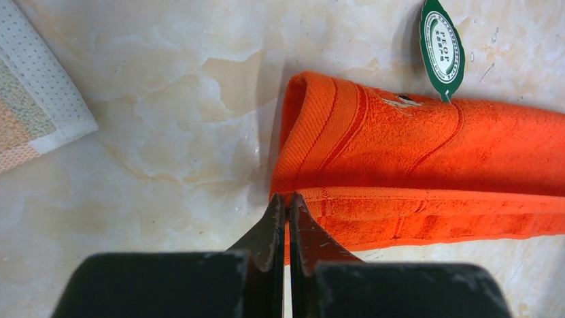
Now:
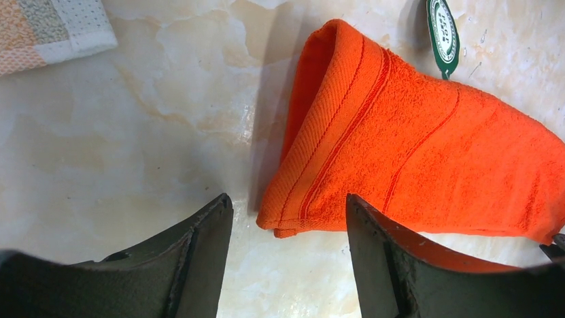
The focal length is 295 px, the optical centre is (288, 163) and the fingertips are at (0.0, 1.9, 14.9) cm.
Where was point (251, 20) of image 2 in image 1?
[224, 76]
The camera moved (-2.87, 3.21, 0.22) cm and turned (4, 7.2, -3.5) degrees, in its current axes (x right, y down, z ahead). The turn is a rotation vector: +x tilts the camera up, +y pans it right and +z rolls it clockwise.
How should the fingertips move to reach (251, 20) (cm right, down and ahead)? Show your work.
Match in image 1: (224, 76)
Lens distortion: small
With the camera's turn undone = (224, 76) rotated by (-4, -7.2, 3.5) degrees = (190, 90)
Parallax in y = 90 − 20 = 70 px
Pixels from centre = 90 − 163 = -73 px
Depth = (focal length × move down − pixels from centre × move ahead) ÷ parallax = (295 × 3.21 − (-73) × 0.22) ÷ 70 = (946.95 − (-16.06)) ÷ 70 = 963.01 ÷ 70 = 13.8 cm
Right of the camera = (x − centre x) × depth ÷ focal length = (251 − 288) × 13.8 ÷ 295 = -1.7 cm
Down from the camera = (y − centre y) × depth ÷ focal length = (20 − 163) × 13.8 ÷ 295 = -6.7 cm
From the fingertips = (right, down, depth) − fingertips = (-1.7, -6.7, 13.8) − (0.0, 1.9, 14.9) = (-1.7, -8.6, -1.1) cm
Would the fingertips close on that exact spot? no
